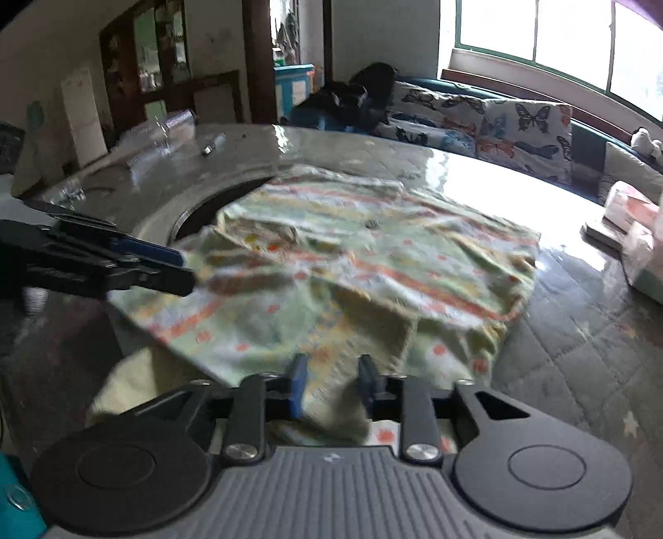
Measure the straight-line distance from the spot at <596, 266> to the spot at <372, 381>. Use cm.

34.3

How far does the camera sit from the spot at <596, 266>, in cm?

26.2

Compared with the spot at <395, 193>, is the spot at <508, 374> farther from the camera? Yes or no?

No

